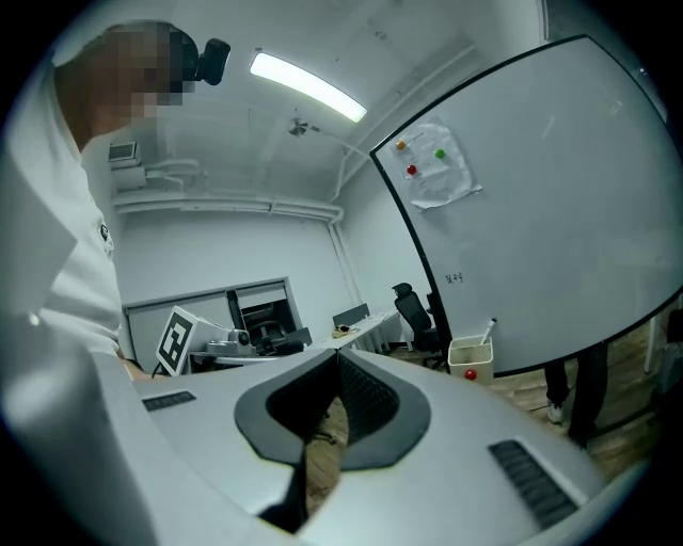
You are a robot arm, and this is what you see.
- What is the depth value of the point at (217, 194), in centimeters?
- Approx. 161.3 cm
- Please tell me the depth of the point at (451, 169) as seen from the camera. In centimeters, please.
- Approx. 37.4 cm
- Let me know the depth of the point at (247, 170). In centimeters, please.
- Approx. 211.8 cm
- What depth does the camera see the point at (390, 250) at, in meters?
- Approx. 2.579 m
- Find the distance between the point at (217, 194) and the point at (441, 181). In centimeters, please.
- Approx. 231.4 cm
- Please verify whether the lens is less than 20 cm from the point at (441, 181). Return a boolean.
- False
